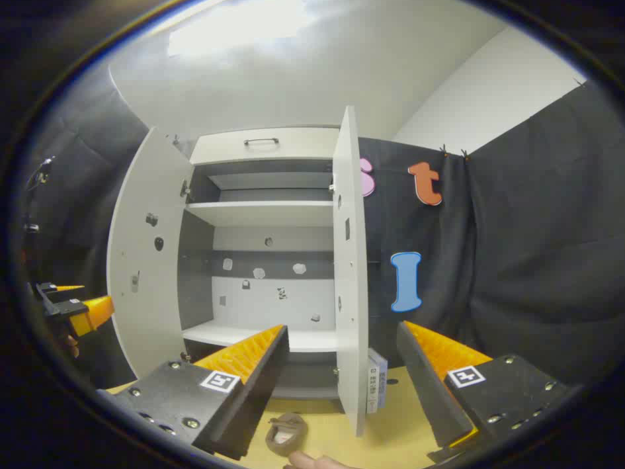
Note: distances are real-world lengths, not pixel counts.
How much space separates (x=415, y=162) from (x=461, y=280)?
0.781 meters

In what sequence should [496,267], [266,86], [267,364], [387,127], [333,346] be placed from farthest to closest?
[387,127] → [266,86] → [496,267] → [333,346] → [267,364]

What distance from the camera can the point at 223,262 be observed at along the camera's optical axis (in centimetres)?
81.3

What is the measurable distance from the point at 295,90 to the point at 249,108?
514 millimetres

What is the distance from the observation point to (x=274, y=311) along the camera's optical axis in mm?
781

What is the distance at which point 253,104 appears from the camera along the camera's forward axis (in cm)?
168.6

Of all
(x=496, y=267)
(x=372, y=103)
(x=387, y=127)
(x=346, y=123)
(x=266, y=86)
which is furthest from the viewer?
(x=387, y=127)

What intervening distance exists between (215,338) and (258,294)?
295mm

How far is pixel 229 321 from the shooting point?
30.13 inches

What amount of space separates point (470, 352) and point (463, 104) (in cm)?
184.4

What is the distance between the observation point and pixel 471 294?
86.2cm

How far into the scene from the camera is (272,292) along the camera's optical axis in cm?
79.6

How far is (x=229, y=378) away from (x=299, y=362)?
816 mm

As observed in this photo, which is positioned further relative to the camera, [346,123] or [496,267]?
[496,267]

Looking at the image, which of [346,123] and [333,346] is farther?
[333,346]

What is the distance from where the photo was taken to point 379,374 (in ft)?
1.564

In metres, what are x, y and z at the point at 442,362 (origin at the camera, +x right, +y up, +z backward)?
(0.065, -0.076, -0.075)

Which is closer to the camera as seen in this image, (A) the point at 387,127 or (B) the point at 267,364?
(B) the point at 267,364

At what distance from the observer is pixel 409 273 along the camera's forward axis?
0.890 metres

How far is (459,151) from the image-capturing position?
3.748 ft

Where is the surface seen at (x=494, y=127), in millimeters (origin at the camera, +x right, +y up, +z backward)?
(1084, 780, -772)

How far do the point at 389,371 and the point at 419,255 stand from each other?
2.184 feet

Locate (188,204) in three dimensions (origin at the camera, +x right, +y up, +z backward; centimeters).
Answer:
(-40.8, 11.2, -59.9)
